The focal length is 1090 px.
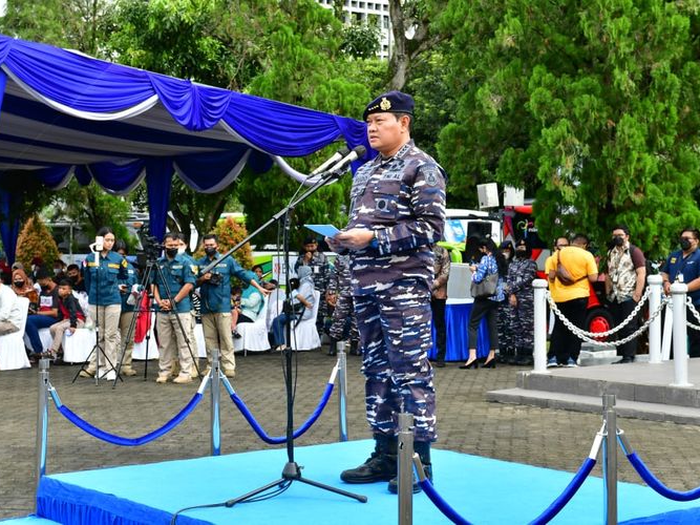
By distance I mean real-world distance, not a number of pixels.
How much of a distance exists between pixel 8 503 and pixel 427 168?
344 centimetres

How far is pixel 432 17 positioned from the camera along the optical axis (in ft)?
73.4

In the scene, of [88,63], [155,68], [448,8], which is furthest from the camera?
[155,68]

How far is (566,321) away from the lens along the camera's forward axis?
12818 millimetres

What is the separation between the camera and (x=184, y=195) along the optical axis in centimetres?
2892

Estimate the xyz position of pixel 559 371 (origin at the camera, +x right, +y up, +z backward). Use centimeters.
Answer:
(239, -124, -1243)

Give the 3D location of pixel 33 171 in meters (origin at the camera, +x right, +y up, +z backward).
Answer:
(-6.35, 1.82, -21.76)

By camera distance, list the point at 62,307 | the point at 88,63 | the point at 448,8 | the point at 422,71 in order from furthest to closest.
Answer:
1. the point at 422,71
2. the point at 448,8
3. the point at 62,307
4. the point at 88,63

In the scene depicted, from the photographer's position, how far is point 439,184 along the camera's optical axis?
5670mm

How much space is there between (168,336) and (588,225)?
826 centimetres

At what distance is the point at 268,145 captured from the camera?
1658 cm

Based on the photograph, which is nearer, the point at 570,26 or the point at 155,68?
the point at 570,26

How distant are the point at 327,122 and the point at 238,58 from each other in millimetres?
8901

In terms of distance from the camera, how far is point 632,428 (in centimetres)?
1001

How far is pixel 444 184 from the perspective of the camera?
226 inches

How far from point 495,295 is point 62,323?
257 inches

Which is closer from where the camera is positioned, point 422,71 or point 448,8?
point 448,8

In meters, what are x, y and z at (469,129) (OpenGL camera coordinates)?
(2.27, 2.52, -20.73)

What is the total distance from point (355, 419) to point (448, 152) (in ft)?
37.5

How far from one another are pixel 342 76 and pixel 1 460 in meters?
15.8

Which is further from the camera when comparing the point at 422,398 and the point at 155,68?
the point at 155,68

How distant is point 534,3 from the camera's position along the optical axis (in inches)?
735

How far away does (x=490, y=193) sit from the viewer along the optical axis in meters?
26.4
